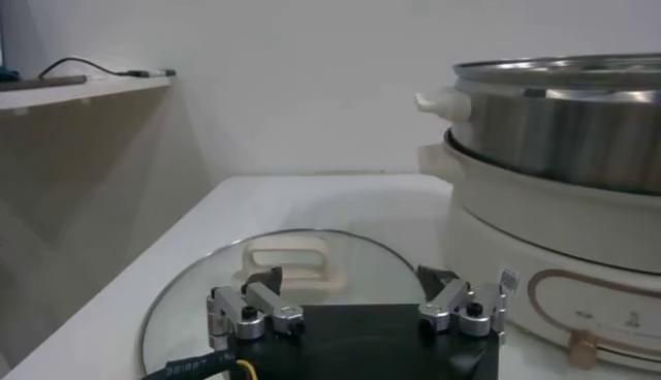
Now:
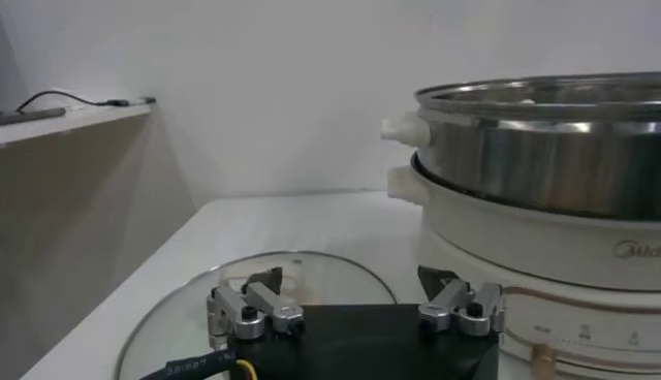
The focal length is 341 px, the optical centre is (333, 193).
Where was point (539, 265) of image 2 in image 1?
[583, 247]
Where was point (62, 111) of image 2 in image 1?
[83, 78]
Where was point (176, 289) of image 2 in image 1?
[195, 261]
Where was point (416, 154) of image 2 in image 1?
[450, 131]
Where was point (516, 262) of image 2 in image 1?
[558, 243]
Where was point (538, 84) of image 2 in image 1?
[584, 63]
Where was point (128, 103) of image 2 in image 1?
[148, 75]
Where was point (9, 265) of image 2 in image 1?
[30, 234]
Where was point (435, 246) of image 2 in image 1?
[465, 225]
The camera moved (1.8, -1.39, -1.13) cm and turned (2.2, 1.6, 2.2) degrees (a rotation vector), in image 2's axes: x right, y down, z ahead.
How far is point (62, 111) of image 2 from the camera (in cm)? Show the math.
Same point in image 1: (83, 78)
Lens distortion: small
Without the rotation = (83, 78) rotated by (-2.2, -1.6, -2.2) degrees = (67, 100)
Parallax in y = 100 - 111 = -11 px
Pixels from centre = 100 - 193 = -93 px
Depth = (focal length · move down - pixels from centre · move ahead) / parallax = (341 · (-1.39) - (-93) · (-1.13)) / (-11) = (-473.99 - 105.09) / (-11) = -579.08 / (-11) = 52.6 cm
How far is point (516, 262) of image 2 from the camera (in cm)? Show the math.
Same point in image 1: (558, 243)
Lens distortion: small
Without the rotation = (558, 243) rotated by (-2.2, -1.6, -2.2) degrees = (548, 247)
Parallax in x = 548 - 516 = 32 px
Pixels from centre = 548 - 333 = 215 px
Depth = (focal length · move right - pixels from centre · move ahead) / parallax = (341 · 1.8 - 215 · (-1.13)) / 32 = (613.8 - (-242.95)) / 32 = 856.75 / 32 = 26.8 cm
